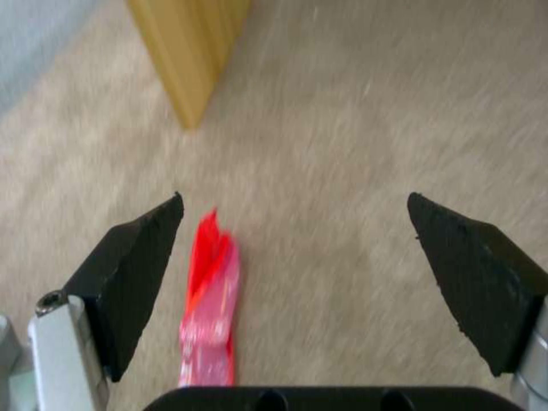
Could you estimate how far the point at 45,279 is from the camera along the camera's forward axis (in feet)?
1.692

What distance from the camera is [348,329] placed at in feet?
1.172

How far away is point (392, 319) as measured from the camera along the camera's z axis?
0.352 meters

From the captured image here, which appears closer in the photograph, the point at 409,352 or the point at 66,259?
the point at 409,352

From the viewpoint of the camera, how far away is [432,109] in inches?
20.68

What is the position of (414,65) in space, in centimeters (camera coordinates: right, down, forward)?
(30.4, -23.1, 60.5)

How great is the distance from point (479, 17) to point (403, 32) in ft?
0.548

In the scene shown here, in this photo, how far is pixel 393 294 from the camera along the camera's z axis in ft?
1.206

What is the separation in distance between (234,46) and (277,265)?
501mm

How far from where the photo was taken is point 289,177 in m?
0.515

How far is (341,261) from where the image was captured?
1.335 ft

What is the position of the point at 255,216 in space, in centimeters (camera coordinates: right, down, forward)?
(-3.5, 1.4, 48.5)

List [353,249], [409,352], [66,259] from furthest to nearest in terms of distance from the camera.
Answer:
[66,259] → [353,249] → [409,352]

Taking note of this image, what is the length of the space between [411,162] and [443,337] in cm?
22.5

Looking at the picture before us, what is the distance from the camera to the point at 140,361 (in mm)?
396

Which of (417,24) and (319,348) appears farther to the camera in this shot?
(417,24)

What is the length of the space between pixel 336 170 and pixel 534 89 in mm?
372

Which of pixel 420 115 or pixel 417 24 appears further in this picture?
pixel 417 24

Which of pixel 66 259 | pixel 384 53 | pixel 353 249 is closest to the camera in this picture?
pixel 353 249

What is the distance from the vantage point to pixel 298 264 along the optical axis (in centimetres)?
42.0

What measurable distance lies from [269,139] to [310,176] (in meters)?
0.125

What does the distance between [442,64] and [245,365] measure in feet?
1.949

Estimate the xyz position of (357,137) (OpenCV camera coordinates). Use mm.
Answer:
(155, -98, 529)
